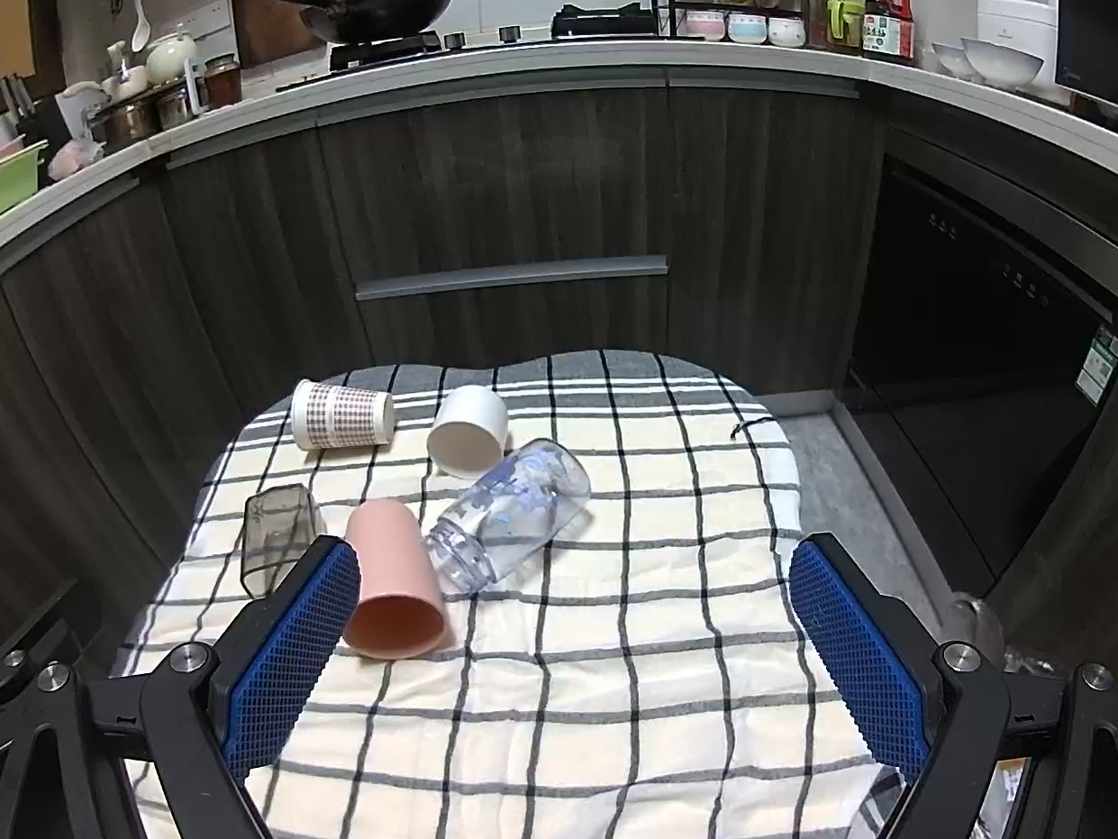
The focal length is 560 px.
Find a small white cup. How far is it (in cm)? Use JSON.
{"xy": [468, 435], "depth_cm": 46.7}
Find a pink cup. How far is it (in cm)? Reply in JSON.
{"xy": [397, 618], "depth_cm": 35.9}
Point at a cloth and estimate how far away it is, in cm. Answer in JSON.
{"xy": [628, 741], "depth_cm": 29.3}
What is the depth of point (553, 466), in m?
0.41
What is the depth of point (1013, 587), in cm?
55.9
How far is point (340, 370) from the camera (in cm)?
109.9
